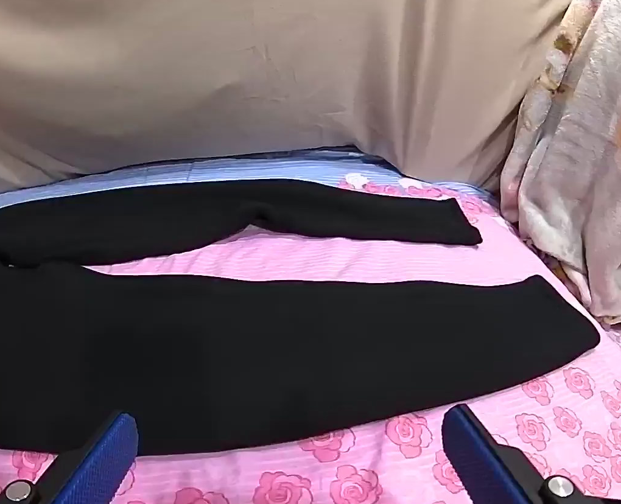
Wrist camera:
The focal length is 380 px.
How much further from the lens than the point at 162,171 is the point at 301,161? 7.7 cm
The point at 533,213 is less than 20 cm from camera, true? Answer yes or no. No
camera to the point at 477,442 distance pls 8.1 cm
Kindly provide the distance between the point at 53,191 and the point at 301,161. 35.1 cm
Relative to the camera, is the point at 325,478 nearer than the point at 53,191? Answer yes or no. Yes
